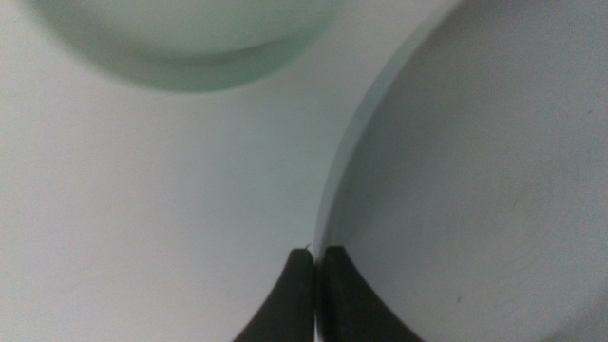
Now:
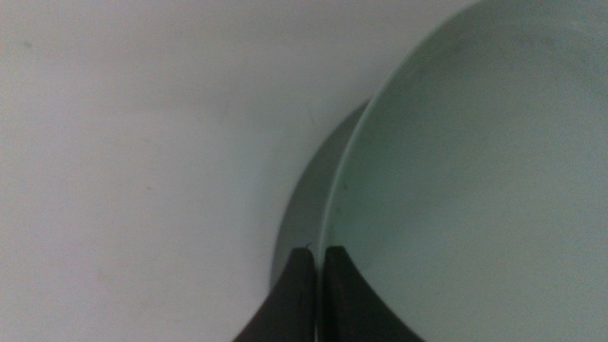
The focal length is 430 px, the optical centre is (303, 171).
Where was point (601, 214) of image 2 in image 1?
out of view
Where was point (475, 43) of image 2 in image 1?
out of view
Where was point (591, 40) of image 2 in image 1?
out of view
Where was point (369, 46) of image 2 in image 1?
out of view
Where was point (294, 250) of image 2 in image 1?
on the gripper
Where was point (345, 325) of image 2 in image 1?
on the gripper
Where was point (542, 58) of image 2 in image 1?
out of view
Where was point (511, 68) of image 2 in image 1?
out of view
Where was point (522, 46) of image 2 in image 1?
out of view
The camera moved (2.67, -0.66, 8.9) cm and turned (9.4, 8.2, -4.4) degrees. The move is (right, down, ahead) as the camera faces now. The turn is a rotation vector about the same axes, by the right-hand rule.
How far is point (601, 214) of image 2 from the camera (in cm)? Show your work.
Match in image 1: out of view, so can't triangulate
Depth by eye ≈ 18.1 cm
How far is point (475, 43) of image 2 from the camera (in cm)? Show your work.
Match in image 1: out of view, so can't triangulate
Depth by eye ≈ 16.8 cm
